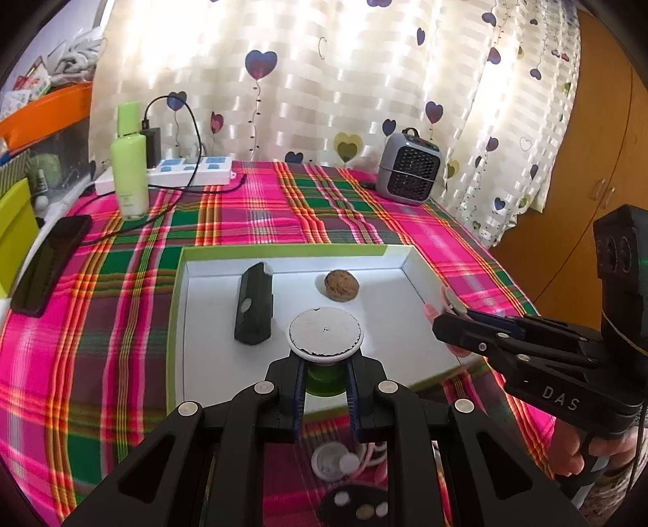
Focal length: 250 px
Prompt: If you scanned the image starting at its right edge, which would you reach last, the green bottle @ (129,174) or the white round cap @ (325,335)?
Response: the green bottle

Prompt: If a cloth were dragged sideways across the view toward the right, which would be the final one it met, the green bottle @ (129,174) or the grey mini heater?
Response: the grey mini heater

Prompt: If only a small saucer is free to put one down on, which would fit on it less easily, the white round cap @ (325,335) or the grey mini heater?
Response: the grey mini heater

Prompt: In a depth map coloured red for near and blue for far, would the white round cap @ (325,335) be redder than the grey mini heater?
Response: yes

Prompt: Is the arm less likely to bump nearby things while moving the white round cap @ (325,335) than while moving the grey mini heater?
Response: yes

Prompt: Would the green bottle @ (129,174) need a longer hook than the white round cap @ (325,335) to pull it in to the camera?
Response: yes

